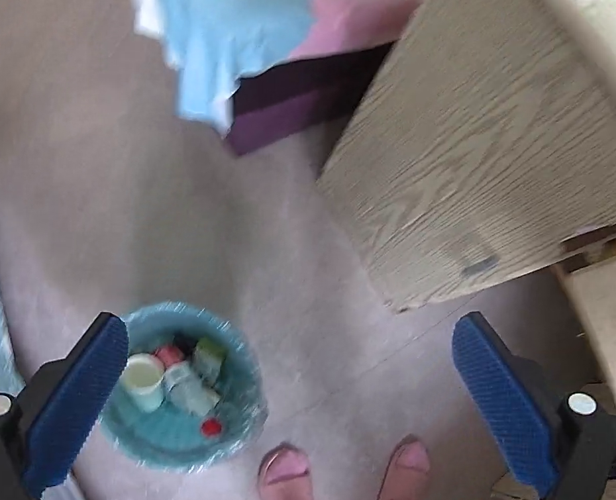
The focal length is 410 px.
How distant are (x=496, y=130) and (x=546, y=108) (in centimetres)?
7.9

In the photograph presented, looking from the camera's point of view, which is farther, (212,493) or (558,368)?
(558,368)

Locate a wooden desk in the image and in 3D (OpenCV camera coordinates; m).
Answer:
(480, 142), at (0.204, -0.123, 0.438)

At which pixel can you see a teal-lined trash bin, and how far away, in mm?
(216, 448), 511 mm

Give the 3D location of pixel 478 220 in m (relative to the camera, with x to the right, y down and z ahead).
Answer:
(0.227, -0.036, 0.509)

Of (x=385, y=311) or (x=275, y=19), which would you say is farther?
(x=385, y=311)

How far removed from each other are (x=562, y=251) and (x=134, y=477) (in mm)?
834

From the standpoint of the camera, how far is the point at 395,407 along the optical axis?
2.746 ft

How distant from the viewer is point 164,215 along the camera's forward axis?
834 millimetres

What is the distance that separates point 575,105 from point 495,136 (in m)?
0.120

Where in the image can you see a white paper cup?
[143, 379]

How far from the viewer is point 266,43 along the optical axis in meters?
0.541

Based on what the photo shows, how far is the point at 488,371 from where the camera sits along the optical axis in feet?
0.290

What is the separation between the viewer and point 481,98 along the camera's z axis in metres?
0.403

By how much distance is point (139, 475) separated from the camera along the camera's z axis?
68.7 cm

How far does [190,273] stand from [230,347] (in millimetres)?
290

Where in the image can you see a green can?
(209,353)

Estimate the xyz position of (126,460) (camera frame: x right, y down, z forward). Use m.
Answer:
(-0.359, 0.436, 0.689)

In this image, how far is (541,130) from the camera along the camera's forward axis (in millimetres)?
351

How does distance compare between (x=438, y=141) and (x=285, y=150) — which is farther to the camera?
(x=285, y=150)

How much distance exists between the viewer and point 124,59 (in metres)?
0.911
